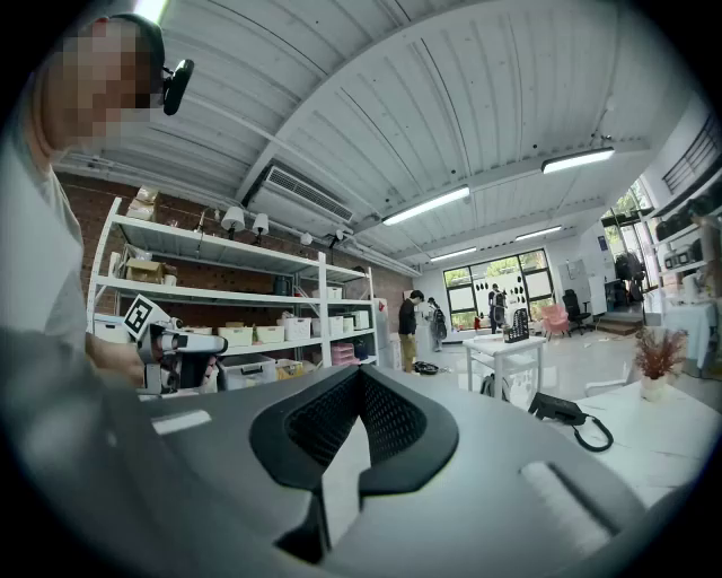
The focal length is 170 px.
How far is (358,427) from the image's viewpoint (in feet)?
4.87

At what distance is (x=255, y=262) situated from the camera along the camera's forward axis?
5.478 feet

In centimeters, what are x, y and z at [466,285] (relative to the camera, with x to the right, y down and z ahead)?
(363.9, 8.2, 529.7)

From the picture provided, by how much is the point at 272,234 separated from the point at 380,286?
2.87 m

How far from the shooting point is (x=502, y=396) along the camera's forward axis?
1275mm

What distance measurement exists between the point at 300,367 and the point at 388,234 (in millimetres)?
3100

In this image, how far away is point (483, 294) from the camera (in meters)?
4.91

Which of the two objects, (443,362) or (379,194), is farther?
(443,362)

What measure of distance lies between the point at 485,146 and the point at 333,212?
2.09 metres

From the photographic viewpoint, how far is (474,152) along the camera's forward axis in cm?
150.7

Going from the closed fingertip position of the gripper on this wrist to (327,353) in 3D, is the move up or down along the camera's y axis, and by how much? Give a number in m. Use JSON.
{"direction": "down", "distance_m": 0.732}

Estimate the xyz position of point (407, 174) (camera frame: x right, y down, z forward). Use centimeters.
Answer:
(60.9, -139.7, 193.8)

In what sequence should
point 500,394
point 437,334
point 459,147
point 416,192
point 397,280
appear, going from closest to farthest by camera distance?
point 500,394
point 459,147
point 416,192
point 437,334
point 397,280

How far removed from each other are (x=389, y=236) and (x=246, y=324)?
319.9 centimetres

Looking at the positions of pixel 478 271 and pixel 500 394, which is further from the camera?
pixel 478 271

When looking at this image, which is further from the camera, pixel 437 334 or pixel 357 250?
pixel 437 334

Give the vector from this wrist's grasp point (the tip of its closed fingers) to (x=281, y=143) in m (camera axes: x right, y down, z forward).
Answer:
(-0.686, -1.270, 1.059)

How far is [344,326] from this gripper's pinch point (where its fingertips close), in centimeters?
212.8

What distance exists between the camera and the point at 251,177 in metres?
1.48

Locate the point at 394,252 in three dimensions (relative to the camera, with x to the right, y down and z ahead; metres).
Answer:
(0.955, -0.862, 4.725)

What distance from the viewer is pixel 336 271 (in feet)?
7.35

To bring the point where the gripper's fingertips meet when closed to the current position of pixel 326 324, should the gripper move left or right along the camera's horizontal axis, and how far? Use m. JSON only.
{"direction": "left", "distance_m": 0.371}

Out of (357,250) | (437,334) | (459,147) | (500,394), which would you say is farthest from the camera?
(437,334)

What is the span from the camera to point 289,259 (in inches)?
65.62

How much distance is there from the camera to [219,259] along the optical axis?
4.700ft

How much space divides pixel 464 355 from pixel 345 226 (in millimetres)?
4203

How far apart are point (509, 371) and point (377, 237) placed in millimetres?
3320
